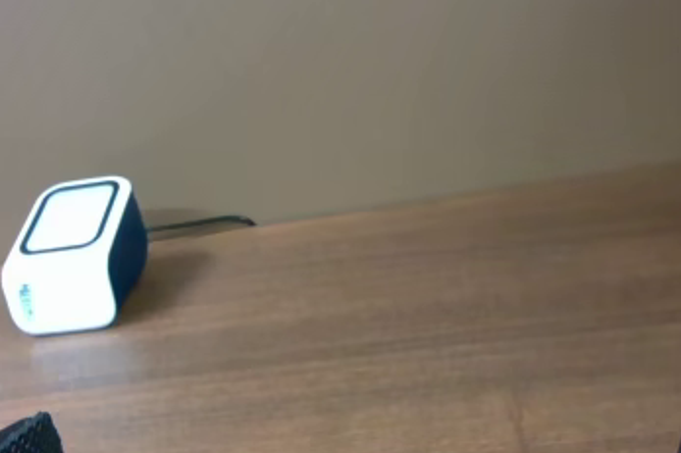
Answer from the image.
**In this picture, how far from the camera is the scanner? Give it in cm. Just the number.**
49.6

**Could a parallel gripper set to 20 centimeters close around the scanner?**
yes

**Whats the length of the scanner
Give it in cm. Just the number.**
14.5

